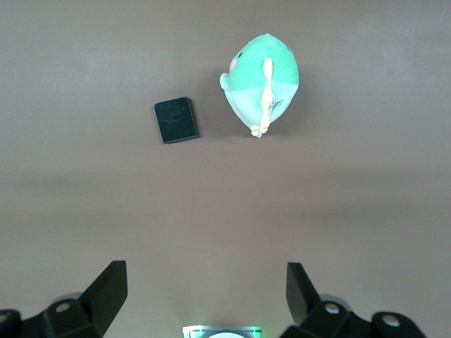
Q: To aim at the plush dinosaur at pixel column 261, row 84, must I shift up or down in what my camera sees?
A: up
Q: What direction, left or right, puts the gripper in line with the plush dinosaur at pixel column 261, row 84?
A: right
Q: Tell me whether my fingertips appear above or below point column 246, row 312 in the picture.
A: Above
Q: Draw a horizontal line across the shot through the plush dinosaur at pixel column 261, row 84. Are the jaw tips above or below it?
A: Below
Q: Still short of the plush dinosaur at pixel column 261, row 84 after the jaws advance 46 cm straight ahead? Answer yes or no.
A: No
